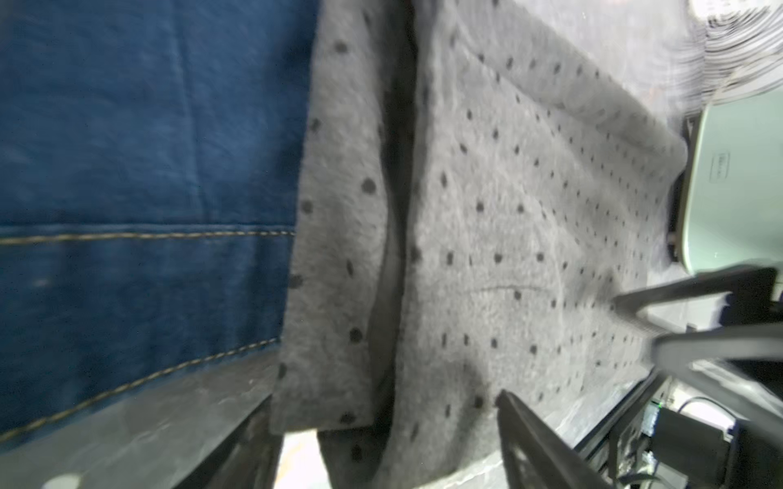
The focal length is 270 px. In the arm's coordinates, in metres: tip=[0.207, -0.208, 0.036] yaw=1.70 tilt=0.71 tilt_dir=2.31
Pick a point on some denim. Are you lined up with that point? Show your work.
Denim: at (153, 95)
Where the gripper would land if it went straight down: (389, 399)
Offset right in the image ≈ -0.059 m
Offset up in the image ≈ 0.089 m
Image right, in the arm's axes = (cos(yaw), sin(yaw)) = (cos(1.70), sin(1.70)) = (-0.129, 0.992)
Image up, in the arm's axes = (-sin(yaw), cos(yaw)) = (-0.992, -0.129)
Move = offset right · image right + offset up · image up = -0.059 · (-0.129, 0.992) + 0.089 · (-0.992, -0.129) = (-0.081, -0.070) m
Goal = tip + move = (0.207, -0.208) + (-0.081, -0.070) = (0.126, -0.278) m
Length of the move = √((-0.081)² + (-0.070)²) = 0.107 m
Lined up (within 0.02 m)? 0.107 ≥ 0.02, so no
